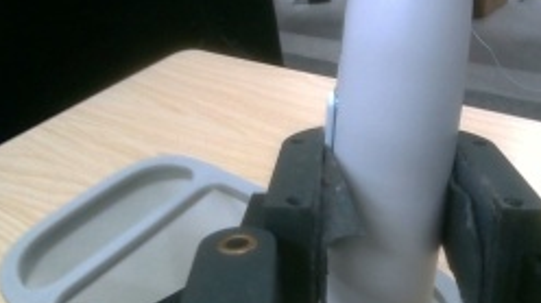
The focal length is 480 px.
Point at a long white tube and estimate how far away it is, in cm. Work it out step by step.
Pixel: (409, 5)
Edges: (335, 129), (454, 141)
Size in pixels = sqrt((454 - 335)^2 + (141 - 129)^2) = 120 px
Physical size: about 2.3 cm
Distance from the camera = focal length * physical size / size in pixels = 480 * 2.3 / 120 = 9.2 cm
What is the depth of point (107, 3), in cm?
91.3
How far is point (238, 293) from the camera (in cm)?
5.9
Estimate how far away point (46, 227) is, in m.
0.168
